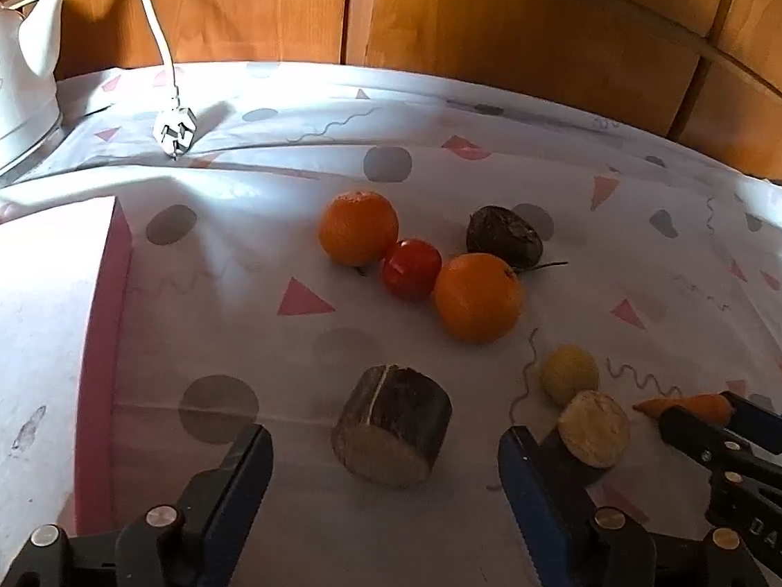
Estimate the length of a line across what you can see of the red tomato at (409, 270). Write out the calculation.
Real size ≈ 2.8 cm
Endpoints: (399, 298), (421, 240)
Apparent size = √((421 − 399)² + (298 − 240)²) = 62 px
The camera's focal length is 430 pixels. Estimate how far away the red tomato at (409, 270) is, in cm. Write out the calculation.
Distance from the camera = focal length × real size ÷ apparent size = 430 × 2.8 ÷ 62 = 19.4 cm
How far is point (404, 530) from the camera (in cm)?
13.1
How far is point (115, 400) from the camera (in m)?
0.142
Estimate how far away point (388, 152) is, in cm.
25.7
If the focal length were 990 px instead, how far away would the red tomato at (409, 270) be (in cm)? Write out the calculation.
Distance from the camera = focal length × real size ÷ apparent size = 990 × 2.8 ÷ 62 = 44.7 cm
